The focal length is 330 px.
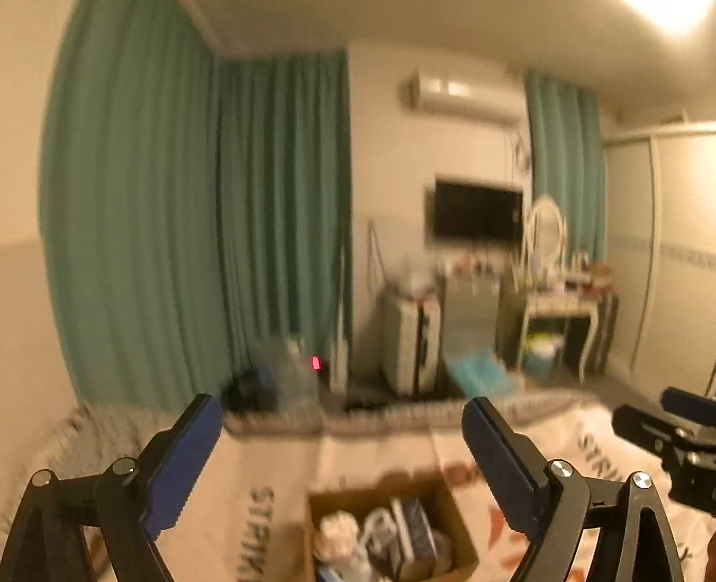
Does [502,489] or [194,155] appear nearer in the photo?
[502,489]

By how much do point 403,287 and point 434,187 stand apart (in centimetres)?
76.8

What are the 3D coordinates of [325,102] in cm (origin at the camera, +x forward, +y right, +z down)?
(203.0, -20.8, -133.7)

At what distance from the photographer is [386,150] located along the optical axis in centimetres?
211.8

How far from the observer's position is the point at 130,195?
993mm

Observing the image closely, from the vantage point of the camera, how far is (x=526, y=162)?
2.208 metres

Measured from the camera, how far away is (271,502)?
482mm

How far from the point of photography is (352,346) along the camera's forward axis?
7.687 ft

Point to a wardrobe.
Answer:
(681, 250)

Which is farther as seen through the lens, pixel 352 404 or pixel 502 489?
pixel 352 404

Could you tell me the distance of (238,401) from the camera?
72.75 inches

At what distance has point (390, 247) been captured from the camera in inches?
88.07

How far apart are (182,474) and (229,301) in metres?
2.241

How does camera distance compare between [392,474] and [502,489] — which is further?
[392,474]

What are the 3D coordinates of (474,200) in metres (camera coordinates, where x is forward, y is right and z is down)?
(2.156, 0.832, -0.642)

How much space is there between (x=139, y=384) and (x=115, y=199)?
712 millimetres

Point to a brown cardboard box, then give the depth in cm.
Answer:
(463, 531), 33.8 cm

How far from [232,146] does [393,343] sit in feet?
5.652

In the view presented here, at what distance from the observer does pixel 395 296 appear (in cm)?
209.3

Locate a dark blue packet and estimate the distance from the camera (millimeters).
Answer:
(416, 534), 355 millimeters
